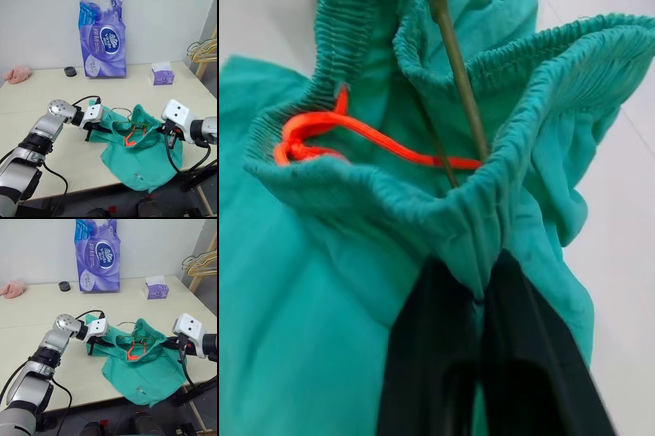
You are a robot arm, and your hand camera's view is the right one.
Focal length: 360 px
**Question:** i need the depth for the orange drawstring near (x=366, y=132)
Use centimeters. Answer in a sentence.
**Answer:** It's roughly 12.4 centimetres from the lens.

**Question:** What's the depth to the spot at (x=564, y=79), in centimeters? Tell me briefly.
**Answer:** 7.7 centimetres, roughly.

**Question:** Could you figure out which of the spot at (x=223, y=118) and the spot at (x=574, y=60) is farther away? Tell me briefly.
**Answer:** the spot at (x=223, y=118)

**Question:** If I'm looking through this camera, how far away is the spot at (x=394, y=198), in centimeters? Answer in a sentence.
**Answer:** It's roughly 7.0 centimetres from the lens.

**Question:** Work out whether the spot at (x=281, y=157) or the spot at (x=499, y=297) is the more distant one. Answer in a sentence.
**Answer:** The spot at (x=281, y=157) is further.

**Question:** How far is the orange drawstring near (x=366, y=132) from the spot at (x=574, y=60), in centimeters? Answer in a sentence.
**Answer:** The distance is about 7.2 centimetres.

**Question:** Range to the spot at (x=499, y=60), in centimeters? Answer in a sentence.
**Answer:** It's 10.5 centimetres away.

